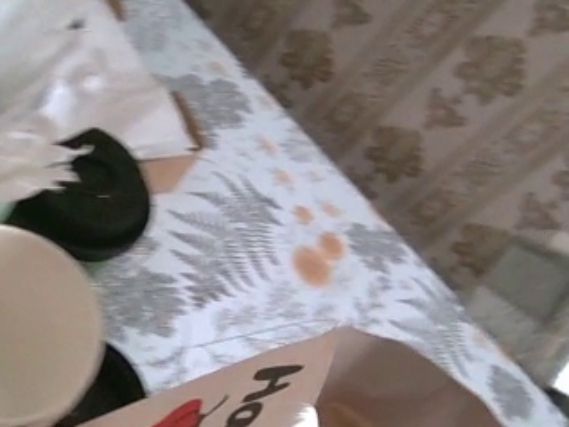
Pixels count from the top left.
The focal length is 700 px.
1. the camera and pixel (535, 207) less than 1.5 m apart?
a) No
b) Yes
b) Yes
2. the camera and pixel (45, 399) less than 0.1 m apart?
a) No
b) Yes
a) No
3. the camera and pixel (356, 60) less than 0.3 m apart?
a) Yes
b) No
b) No
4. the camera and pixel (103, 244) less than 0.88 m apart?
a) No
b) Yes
b) Yes
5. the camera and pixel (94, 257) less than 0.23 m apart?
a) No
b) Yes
a) No
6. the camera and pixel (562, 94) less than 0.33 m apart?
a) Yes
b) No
b) No
